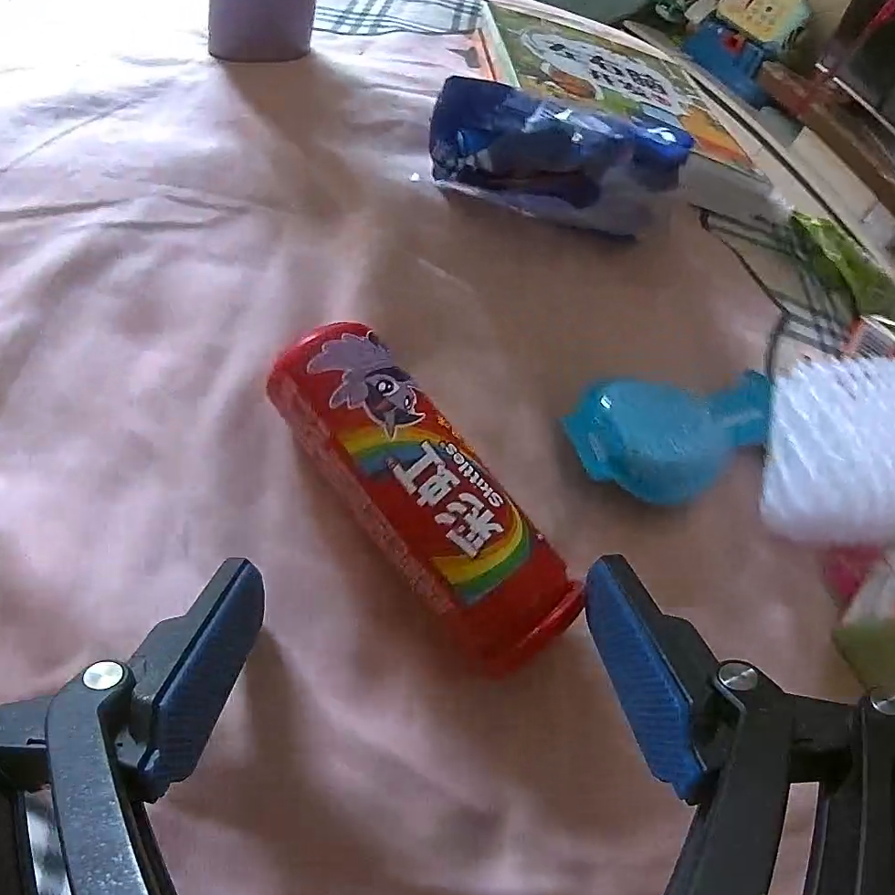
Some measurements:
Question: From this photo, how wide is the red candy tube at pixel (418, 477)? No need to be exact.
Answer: 3 cm

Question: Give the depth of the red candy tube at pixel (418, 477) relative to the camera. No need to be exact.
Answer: 12 cm

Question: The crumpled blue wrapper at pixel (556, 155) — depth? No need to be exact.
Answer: 18 cm

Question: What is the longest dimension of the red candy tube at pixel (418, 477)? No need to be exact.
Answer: 9 cm

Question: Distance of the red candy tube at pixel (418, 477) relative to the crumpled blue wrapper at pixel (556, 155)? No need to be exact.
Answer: 13 cm

